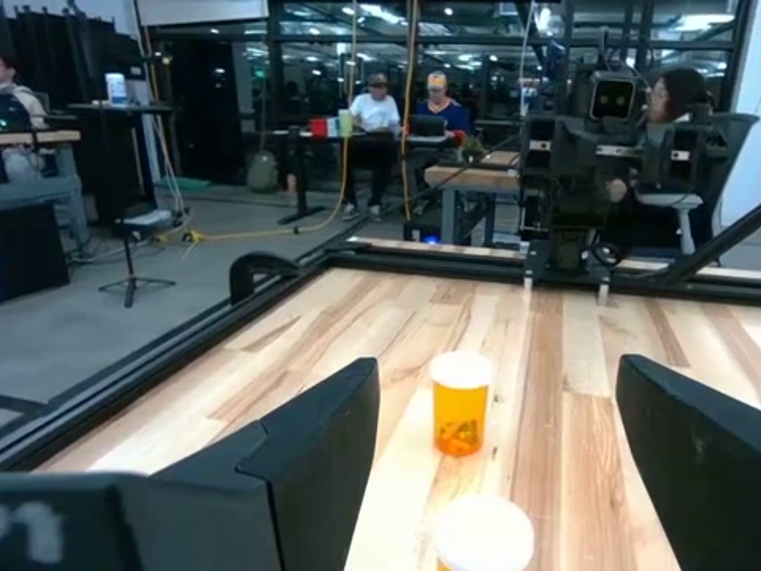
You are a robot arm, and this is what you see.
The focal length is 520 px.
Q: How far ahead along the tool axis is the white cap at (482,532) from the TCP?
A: roughly 0.082 meters
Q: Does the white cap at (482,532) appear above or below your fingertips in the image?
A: below
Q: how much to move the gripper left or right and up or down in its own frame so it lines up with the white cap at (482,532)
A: 0.001 meters to the right and 0.125 meters down
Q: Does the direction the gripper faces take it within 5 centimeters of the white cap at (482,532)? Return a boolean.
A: false
